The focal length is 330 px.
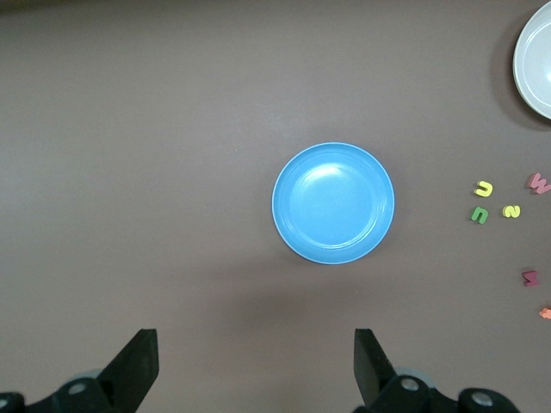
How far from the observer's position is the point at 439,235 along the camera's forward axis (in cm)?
56.4

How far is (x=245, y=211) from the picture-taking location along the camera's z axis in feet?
1.852

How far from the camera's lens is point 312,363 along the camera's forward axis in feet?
1.916

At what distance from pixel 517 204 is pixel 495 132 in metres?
0.127

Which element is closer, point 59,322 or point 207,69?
point 207,69

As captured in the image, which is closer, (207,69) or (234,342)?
(207,69)

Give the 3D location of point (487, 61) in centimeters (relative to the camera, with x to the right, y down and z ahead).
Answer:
(34.2, -24.3, 54.0)

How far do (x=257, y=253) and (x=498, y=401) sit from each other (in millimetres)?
487

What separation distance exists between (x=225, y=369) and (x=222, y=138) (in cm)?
40.2

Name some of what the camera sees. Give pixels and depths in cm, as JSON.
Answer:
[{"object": "blue plate", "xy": [333, 203], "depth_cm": 55.5}]

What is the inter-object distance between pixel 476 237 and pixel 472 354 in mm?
207

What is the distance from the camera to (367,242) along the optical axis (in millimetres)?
550

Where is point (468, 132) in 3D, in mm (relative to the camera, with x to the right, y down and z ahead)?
(317, -130, 550)

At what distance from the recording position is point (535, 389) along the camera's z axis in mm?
582

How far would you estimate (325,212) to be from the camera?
1.824 ft

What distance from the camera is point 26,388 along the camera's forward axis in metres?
0.595

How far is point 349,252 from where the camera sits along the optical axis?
55.2cm

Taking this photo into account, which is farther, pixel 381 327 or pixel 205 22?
pixel 381 327
